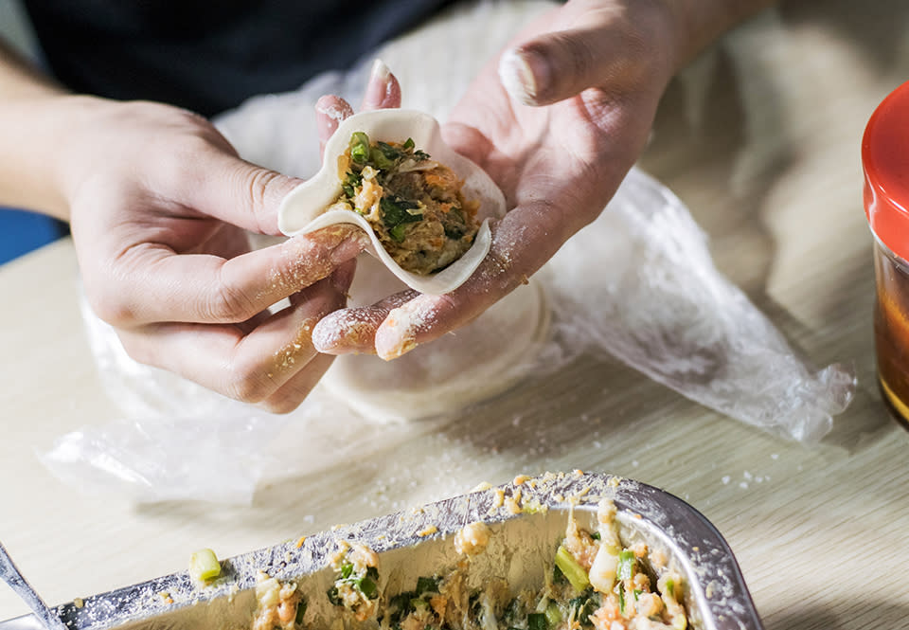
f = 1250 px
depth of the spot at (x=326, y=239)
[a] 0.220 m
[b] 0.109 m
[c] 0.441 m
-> c
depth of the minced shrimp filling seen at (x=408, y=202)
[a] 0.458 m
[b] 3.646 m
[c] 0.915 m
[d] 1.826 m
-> a
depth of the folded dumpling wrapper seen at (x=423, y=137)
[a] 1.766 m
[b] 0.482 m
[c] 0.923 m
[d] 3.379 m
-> b
